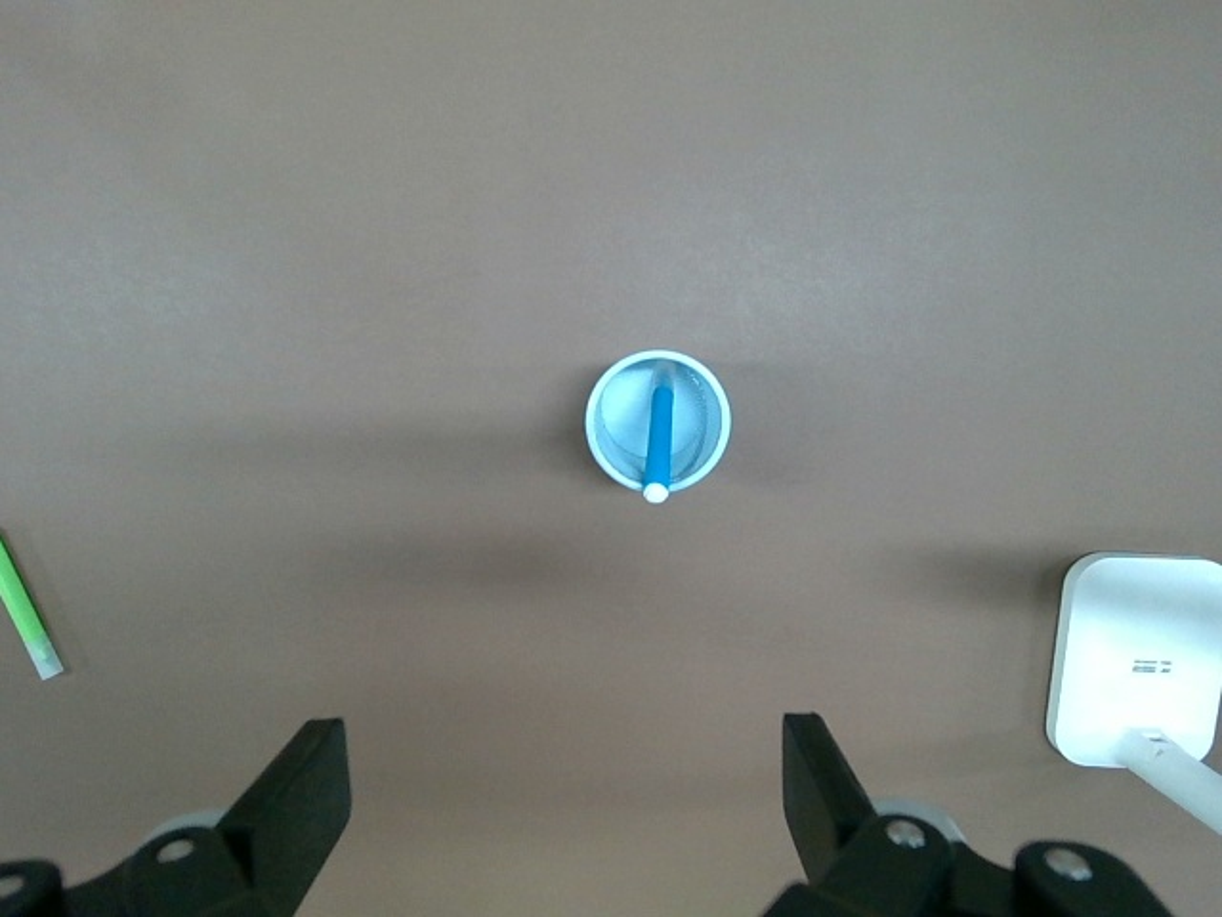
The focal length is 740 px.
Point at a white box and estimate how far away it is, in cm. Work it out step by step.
Pixel: (1135, 660)
Endpoints: (1133, 554), (1133, 730)
Span in pixels = 730 - 554 = 176 px
Physical span ≈ 13.7 cm
Depth = focal length × physical span / span in pixels = 740 × 13.7 / 176 = 57.6 cm
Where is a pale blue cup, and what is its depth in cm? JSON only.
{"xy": [655, 419], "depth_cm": 48.3}
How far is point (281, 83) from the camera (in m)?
0.53
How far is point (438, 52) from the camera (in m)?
0.52
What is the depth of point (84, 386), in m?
0.57
